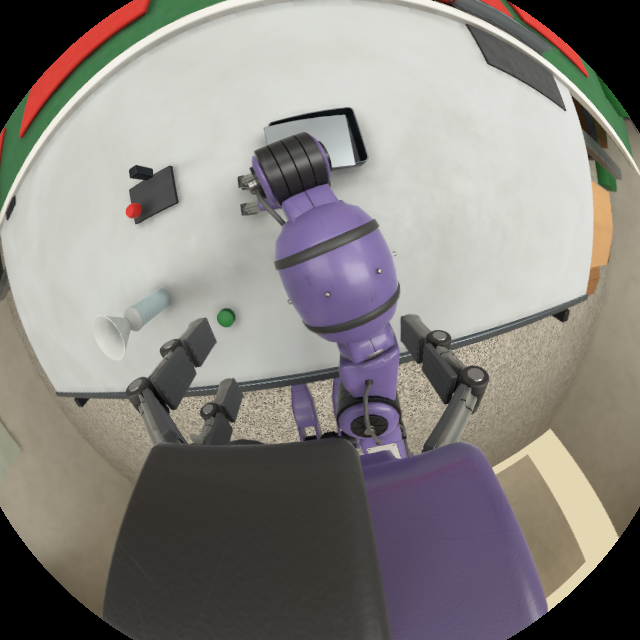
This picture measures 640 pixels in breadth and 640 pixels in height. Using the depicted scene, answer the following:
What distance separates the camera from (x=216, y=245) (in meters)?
0.444

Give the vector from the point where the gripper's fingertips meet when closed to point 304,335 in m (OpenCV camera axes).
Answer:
(-0.032, 0.020, 0.399)

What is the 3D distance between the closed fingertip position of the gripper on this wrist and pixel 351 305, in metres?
0.063

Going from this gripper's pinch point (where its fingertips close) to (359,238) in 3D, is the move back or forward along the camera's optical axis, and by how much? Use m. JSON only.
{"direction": "forward", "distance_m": 0.028}

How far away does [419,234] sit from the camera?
0.459 metres

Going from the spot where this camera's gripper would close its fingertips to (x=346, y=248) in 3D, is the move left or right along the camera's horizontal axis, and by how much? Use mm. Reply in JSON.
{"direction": "right", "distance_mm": 29}

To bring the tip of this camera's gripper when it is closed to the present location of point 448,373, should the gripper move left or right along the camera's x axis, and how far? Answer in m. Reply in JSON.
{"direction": "right", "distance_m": 0.067}

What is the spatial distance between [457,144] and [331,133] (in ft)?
1.099

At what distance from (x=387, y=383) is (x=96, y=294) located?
837 mm

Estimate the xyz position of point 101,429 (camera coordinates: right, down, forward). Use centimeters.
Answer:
(-361.2, 181.0, 208.7)

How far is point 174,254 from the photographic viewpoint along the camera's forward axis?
0.442 meters

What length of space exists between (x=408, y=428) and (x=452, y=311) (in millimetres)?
2016

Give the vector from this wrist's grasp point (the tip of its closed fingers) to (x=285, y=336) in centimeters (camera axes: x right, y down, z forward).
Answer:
(-7.9, 2.3, 39.7)

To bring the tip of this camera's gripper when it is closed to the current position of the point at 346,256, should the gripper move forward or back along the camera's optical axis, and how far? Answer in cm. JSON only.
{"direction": "forward", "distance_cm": 2.8}

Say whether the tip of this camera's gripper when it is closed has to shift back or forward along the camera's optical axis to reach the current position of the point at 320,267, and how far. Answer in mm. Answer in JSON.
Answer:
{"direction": "forward", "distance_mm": 31}

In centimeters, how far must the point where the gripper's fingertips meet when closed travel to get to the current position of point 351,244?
9.2

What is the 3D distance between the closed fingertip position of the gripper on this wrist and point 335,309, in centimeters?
5.8

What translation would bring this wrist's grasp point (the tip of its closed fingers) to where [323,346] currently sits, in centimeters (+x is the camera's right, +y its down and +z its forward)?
(1.6, 5.0, 41.5)

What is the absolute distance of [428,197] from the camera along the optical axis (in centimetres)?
42.1

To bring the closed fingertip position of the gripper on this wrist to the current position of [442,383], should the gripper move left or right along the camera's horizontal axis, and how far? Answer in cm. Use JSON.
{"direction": "right", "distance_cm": 6.7}
